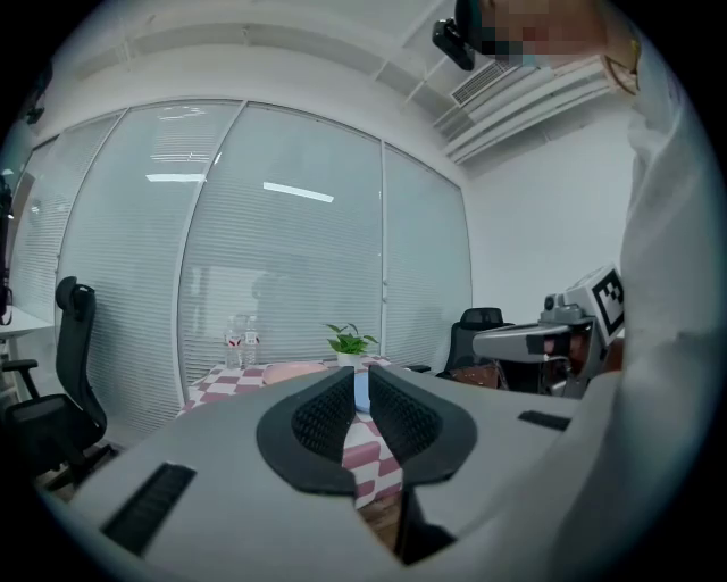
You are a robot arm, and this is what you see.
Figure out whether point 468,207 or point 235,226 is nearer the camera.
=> Point 235,226.
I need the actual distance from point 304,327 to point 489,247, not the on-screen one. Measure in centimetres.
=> 190.0 centimeters.
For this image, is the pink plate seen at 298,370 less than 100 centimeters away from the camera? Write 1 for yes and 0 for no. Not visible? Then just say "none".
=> 1.
